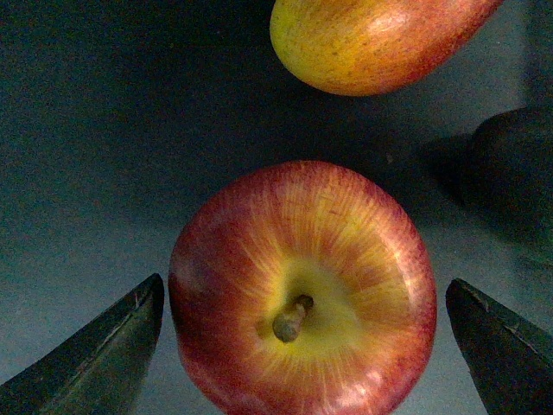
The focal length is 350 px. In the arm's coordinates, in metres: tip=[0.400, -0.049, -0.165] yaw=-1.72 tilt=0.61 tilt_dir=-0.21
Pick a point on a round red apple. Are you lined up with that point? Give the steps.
Round red apple: pixel (301, 260)
Going straight down, the gripper lands at: (303, 288)
Offset right in the picture ≈ -0.003 m
Offset up in the picture ≈ 0.010 m
Picture right, in the arm's axes = (cos(yaw), sin(yaw)) = (cos(-1.72), sin(-1.72)) = (-0.149, -0.989)
Picture up, in the arm's axes = (-sin(yaw), cos(yaw)) = (0.989, -0.149)
Move = offset right · picture right + offset up · picture up = -0.003 · (-0.149, -0.989) + 0.010 · (0.989, -0.149) = (0.010, 0.001) m
Goal = tip + move = (0.400, -0.049) + (0.010, 0.001) = (0.410, -0.048) m
Length of the move = √(0.010² + 0.001²) = 0.010 m
Lined up (within 0.02 m)? 0.010 < 0.02, so yes
